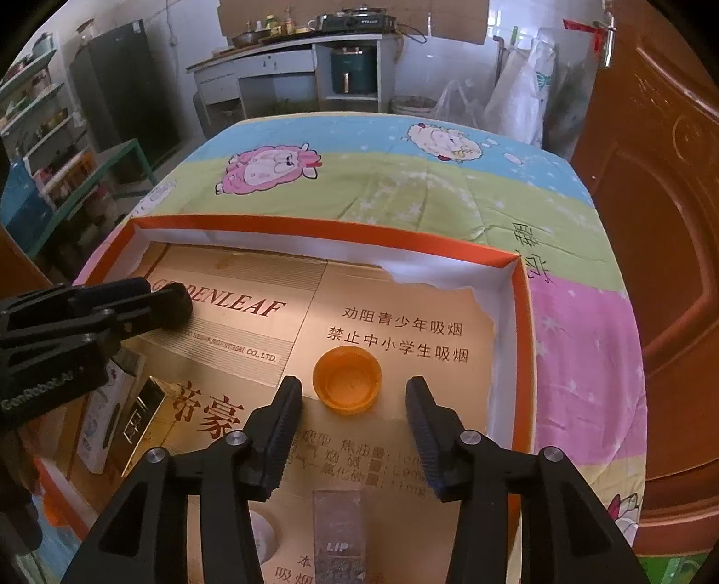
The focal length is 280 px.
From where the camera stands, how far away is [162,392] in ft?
0.357

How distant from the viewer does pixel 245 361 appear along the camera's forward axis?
0.137m

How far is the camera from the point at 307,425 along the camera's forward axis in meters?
0.117

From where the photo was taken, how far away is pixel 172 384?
128 mm

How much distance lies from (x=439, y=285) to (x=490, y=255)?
0.035 meters

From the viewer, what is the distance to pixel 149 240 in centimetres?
20.6

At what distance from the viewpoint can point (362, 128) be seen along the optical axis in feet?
1.034

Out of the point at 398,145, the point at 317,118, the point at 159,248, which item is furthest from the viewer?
the point at 317,118

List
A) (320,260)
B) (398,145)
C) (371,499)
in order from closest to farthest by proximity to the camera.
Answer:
(371,499), (320,260), (398,145)

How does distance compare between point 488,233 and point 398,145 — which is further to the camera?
point 398,145

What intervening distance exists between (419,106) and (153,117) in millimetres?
2203

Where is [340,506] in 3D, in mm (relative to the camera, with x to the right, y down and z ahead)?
(-7, 79, 83)

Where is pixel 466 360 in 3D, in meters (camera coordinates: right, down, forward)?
(0.054, 0.033, 0.132)

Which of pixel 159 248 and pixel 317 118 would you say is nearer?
pixel 159 248

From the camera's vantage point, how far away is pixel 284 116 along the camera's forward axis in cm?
38.0

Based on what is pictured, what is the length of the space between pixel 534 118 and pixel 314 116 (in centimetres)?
98.5

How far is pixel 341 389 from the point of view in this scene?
126 millimetres

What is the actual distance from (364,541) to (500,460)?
6.0 cm

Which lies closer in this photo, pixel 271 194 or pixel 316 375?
pixel 316 375

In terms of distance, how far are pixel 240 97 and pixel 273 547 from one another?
1.901m

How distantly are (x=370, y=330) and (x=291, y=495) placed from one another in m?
0.091

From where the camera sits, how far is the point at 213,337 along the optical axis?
147 millimetres

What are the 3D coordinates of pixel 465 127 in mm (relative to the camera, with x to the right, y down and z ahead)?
(145, -228, 325)
